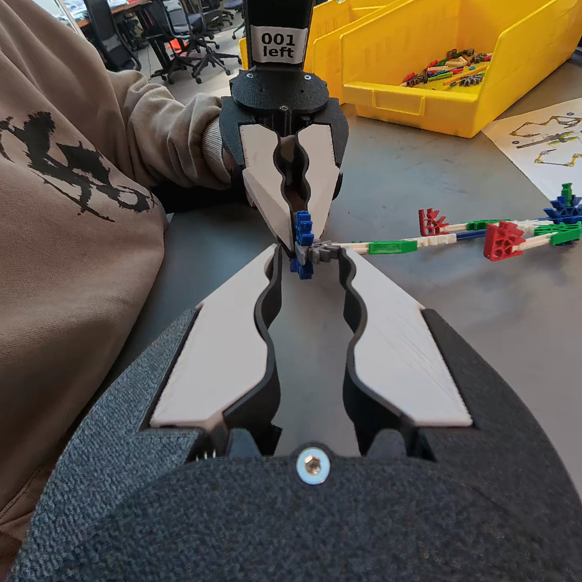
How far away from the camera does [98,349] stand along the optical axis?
0.24 m

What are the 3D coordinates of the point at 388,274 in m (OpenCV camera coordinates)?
(0.084, -0.014, 0.240)

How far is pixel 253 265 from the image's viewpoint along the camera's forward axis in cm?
11.9

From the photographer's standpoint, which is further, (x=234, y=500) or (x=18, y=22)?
(x=18, y=22)

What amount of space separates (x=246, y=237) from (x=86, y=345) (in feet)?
0.56

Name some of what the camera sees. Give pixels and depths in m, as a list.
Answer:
- grey worktop (491, 327): 0.189 m
- grey connector (321, 250): 0.148 m

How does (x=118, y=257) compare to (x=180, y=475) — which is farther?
(x=118, y=257)

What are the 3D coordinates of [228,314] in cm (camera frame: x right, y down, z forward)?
(-2.0, 0.7, 9.5)

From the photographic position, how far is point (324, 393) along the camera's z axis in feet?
0.64

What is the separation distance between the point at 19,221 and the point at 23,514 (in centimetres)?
19.2

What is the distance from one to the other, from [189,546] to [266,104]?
9.18 inches

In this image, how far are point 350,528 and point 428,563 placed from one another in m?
0.01

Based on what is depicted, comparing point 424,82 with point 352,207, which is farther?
point 424,82

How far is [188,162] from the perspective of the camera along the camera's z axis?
0.32 meters

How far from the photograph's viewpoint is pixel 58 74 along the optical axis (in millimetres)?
289

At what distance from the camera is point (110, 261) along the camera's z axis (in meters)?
0.26

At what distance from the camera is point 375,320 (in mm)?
89

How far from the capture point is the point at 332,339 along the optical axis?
0.715 ft
